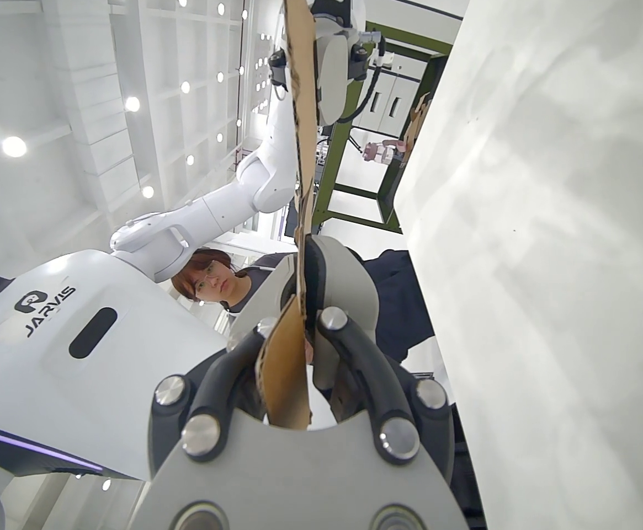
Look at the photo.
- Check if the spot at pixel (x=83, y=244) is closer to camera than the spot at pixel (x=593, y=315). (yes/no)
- No
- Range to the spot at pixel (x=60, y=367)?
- Roughly 0.270 metres
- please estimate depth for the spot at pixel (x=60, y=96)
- Roughly 3.217 metres
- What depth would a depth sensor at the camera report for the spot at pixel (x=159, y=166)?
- Roughly 4.779 metres
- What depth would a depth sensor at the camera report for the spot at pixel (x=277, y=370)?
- Roughly 0.079 metres
